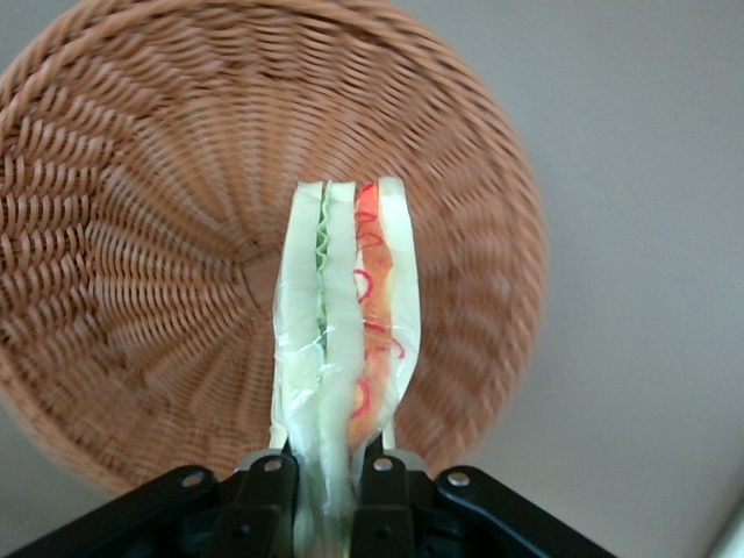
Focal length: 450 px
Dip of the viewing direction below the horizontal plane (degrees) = 77
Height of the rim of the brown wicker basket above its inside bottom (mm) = 43
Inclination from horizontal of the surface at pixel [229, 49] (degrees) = 57
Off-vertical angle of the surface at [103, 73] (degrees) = 29
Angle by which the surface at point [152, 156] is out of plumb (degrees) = 86
